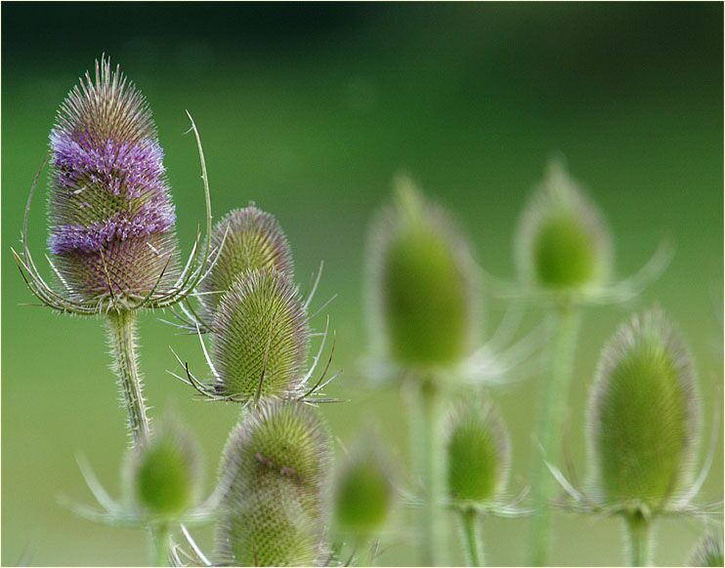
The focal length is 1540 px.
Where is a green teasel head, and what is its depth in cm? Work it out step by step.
Pixel: (643, 416)
Endpoints: (635, 511), (651, 310)
Size in the image = sqrt((651 - 635)**2 + (511 - 310)**2) = 202 px
Real size ~ 5.4 cm
Depth = focal length * real size / size in the image = 1540 * 5.4 / 202 = 41.2 cm
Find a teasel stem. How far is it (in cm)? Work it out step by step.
Pixel: (128, 372)
Endpoints: (118, 310), (140, 444)
Size in the image = sqrt((140 - 118)**2 + (444 - 310)**2) = 136 px
Real size ~ 4.5 cm
Depth = focal length * real size / size in the image = 1540 * 4.5 / 136 = 51.0 cm
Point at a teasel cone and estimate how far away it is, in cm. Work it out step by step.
Pixel: (108, 195)
Endpoints: (99, 62), (118, 306)
Size in the image = sqrt((118 - 99)**2 + (306 - 62)**2) = 245 px
Real size ~ 8.1 cm
Depth = focal length * real size / size in the image = 1540 * 8.1 / 245 = 50.9 cm
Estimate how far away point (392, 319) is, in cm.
36.4
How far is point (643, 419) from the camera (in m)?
0.41
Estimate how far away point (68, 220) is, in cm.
51.5
